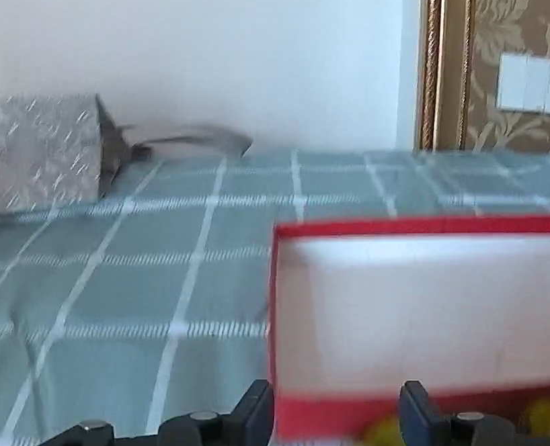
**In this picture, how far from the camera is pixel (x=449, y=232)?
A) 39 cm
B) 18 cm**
A

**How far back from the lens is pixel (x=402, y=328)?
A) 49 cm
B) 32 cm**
B

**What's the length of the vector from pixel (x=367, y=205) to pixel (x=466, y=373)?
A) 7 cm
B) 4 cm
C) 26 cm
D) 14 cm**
C

